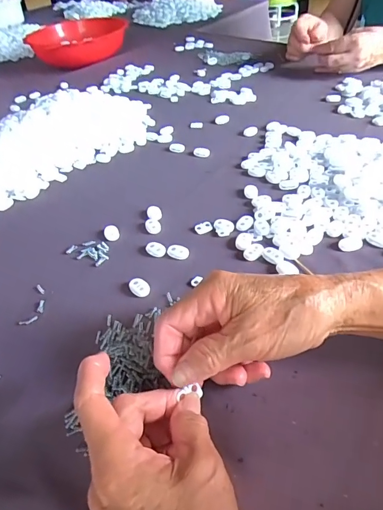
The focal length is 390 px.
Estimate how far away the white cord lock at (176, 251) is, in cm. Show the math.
Opposite edges: (166, 252), (189, 252)
Physical size ≈ 2.3 cm
Size in the image = 189 - 166 = 23 px
Distance = focal length * physical size / size in the image = 390 * 2.3 / 23 = 39.0 cm
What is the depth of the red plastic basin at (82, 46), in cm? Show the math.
Opposite edges: (23, 40), (125, 32)
Physical size ≈ 25.0 cm
Size in the image = sqrt((125 - 23)^2 + (40 - 32)^2) = 102 px
Distance = focal length * physical size / size in the image = 390 * 25.0 / 102 = 95.6 cm
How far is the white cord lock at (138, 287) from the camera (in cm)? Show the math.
Opposite edges: (128, 287), (150, 287)
Physical size ≈ 2.1 cm
Size in the image = 150 - 128 = 22 px
Distance = focal length * physical size / size in the image = 390 * 2.1 / 22 = 37.2 cm
